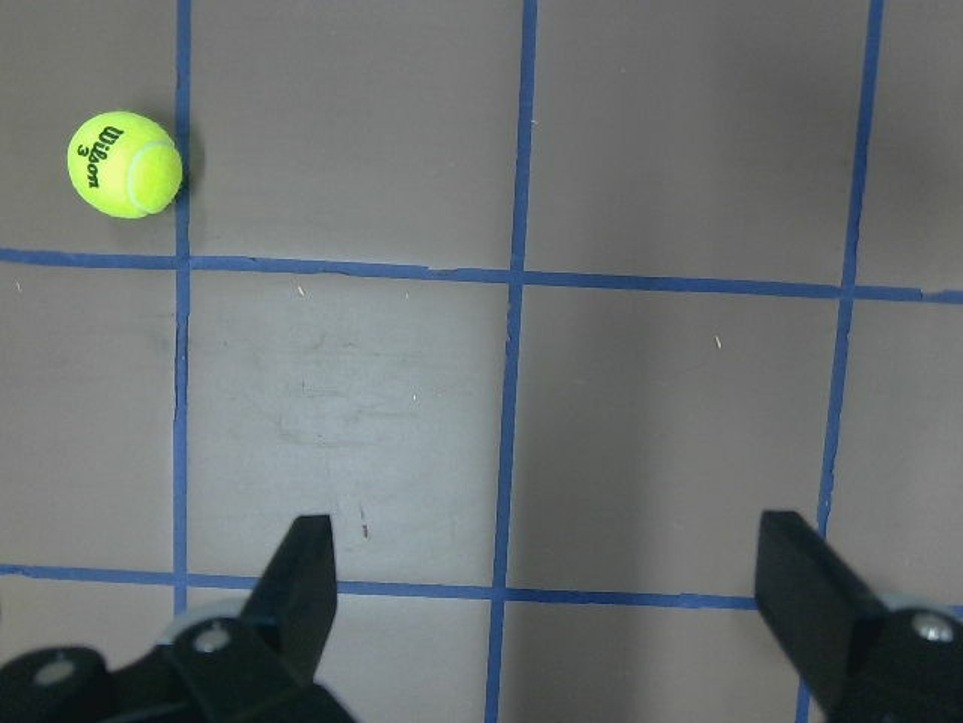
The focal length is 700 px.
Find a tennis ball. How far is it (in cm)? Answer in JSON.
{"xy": [125, 169], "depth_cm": 44.1}
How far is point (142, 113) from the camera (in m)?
0.491
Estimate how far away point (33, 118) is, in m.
0.490
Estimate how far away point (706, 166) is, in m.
0.498
